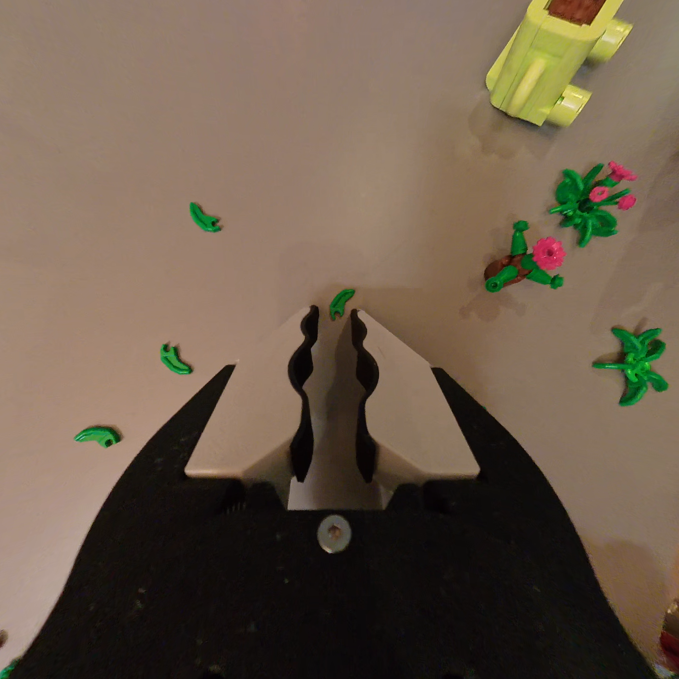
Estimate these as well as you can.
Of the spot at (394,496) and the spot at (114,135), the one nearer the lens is the spot at (394,496).
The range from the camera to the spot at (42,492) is 136 mm.
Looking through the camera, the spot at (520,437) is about 162 mm away.
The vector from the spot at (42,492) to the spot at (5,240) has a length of 124 mm.
